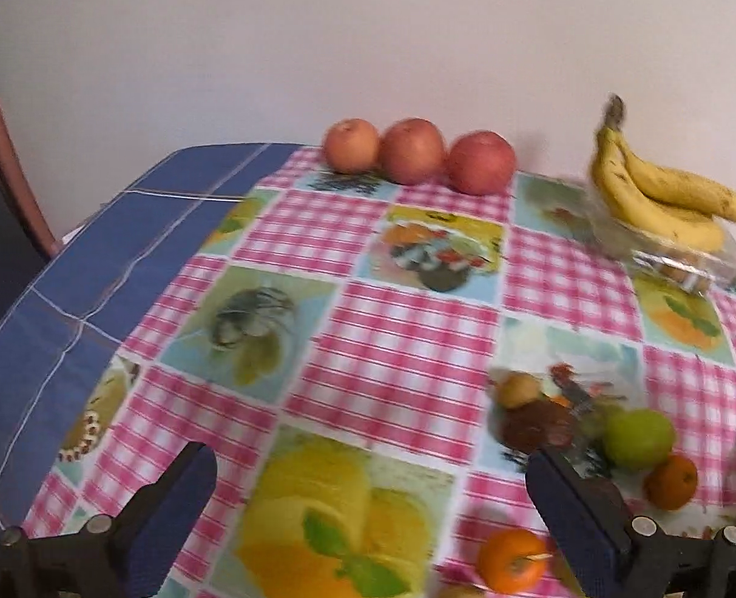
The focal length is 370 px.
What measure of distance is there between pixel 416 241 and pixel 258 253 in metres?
0.15

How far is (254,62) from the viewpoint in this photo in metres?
0.45

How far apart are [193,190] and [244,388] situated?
1.111 feet

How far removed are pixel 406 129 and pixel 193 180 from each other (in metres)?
0.31

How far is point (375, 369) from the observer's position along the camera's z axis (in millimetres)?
248

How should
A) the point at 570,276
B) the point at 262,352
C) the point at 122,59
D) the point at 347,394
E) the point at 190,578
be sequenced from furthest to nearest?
the point at 122,59 > the point at 570,276 > the point at 262,352 > the point at 347,394 > the point at 190,578

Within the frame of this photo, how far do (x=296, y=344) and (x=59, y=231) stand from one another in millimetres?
1337

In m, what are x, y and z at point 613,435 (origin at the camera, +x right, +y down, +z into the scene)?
(0.147, 0.078, 0.177)

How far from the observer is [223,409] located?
0.762ft

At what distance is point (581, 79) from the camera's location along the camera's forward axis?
325 millimetres

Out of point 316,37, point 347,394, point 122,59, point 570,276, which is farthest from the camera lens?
point 122,59

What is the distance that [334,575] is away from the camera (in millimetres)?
159

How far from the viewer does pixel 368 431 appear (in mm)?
218

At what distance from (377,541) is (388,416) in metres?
0.08

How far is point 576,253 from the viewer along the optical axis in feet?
1.04

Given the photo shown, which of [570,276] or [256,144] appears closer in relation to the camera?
[570,276]

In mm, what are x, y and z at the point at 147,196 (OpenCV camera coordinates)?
(-326, -159, 471)

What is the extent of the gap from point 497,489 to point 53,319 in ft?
1.51

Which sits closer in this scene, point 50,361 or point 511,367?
point 511,367

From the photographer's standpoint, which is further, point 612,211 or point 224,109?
point 224,109

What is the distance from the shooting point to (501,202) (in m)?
0.39

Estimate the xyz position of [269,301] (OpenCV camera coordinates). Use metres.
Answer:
(-0.080, 0.001, 0.298)

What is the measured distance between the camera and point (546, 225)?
0.35 metres
